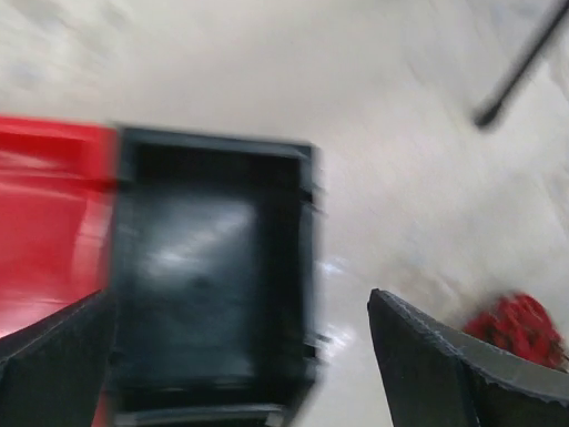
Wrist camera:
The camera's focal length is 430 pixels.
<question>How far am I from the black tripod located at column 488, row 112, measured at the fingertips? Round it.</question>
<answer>That's about 0.34 metres.</answer>
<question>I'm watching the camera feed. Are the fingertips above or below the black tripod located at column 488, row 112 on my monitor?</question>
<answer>The fingertips appear below the black tripod located at column 488, row 112 in the image.</answer>
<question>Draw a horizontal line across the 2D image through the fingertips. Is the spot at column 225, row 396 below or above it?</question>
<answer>The spot at column 225, row 396 appears below the fingertips in the 2D image.</answer>
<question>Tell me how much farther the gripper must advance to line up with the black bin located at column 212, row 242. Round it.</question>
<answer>0.12 metres forward.</answer>
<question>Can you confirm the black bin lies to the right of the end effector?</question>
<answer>No</answer>
